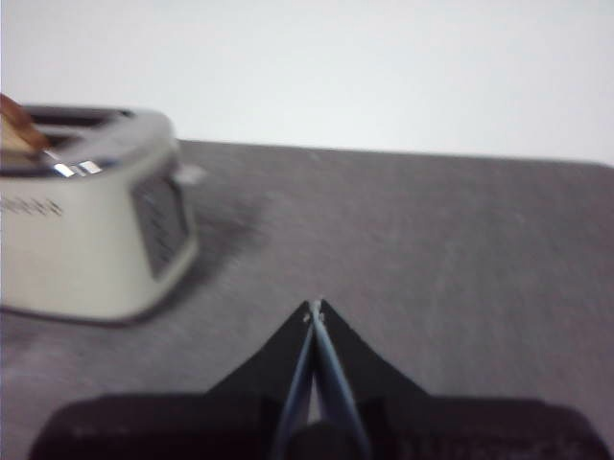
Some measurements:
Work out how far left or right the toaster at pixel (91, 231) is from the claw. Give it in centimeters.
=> left by 18.5cm
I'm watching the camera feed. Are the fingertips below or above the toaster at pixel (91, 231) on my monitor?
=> below
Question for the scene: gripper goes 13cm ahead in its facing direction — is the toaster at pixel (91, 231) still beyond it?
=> yes
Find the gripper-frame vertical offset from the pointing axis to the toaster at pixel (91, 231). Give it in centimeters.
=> down by 6.0cm
